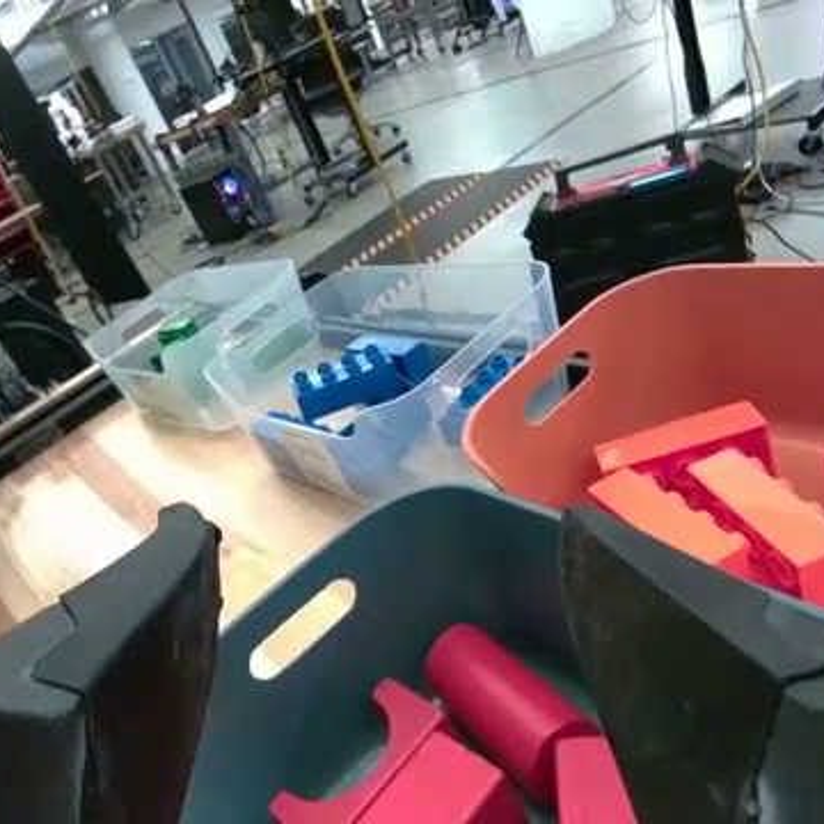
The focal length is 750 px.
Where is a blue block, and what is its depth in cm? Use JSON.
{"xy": [353, 381], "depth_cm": 46.0}
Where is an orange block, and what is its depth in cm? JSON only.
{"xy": [804, 548], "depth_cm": 23.3}
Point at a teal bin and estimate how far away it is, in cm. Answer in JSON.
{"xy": [445, 559], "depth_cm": 27.4}
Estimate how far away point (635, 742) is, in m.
0.086
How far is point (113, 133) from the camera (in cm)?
486.1
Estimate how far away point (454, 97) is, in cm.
515.2
